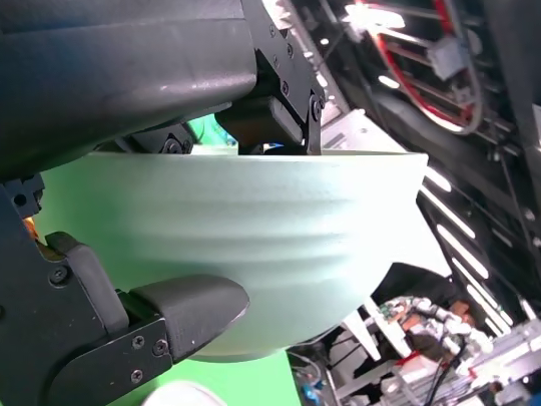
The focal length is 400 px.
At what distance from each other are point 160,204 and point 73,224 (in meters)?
0.025

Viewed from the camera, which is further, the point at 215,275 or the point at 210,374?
the point at 210,374

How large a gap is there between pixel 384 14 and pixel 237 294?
5.114 meters

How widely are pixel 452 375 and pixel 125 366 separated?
2870mm

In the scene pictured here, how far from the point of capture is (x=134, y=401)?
339 mm

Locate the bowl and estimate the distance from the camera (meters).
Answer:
[269,210], 0.094 meters

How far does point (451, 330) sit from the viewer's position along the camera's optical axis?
244.0 centimetres

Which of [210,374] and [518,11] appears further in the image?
[518,11]

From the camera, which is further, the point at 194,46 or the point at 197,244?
the point at 197,244

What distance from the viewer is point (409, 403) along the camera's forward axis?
8.622 ft

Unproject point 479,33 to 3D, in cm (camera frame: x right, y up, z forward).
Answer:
(188.4, 152.8, 351.1)

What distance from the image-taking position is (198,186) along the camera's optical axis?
0.296ft

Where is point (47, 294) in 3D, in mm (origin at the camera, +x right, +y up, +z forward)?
(-37, -15, 65)

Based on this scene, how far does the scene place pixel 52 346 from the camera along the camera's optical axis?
0.216 feet

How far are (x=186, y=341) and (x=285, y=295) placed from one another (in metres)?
0.032

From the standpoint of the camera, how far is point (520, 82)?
10.575 feet

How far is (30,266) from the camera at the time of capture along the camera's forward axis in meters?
0.063

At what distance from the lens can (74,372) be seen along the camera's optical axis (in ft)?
0.220
